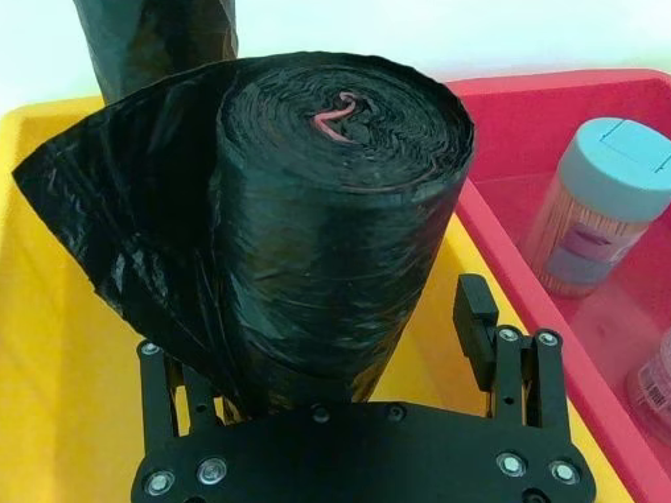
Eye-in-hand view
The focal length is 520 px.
Input: Give me the range from the camera to the spot at (24, 435).
Output: 7.0 inches.
Input: Work out how far the spot at (152, 24) is from the camera's viewpoint.
Output: 5.7 inches.
Input: Find the depth of the garbage bag near (332, 240).
Output: 3.3 inches.
